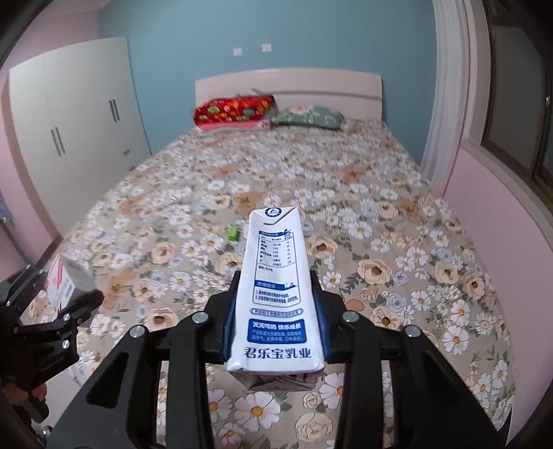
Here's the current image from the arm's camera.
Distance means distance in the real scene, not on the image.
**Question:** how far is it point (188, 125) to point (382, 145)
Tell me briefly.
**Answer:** The straight-line distance between point (188, 125) and point (382, 145) is 1945 mm.

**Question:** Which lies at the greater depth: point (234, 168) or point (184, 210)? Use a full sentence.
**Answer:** In terms of distance to the camera, between point (234, 168) and point (184, 210) the larger belongs to point (234, 168).

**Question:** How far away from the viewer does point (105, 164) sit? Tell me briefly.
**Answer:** Measured from the camera, point (105, 164) is 1647 mm away.

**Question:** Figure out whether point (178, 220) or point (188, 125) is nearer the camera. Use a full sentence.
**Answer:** Of point (188, 125) and point (178, 220), the shallower in depth is point (178, 220).

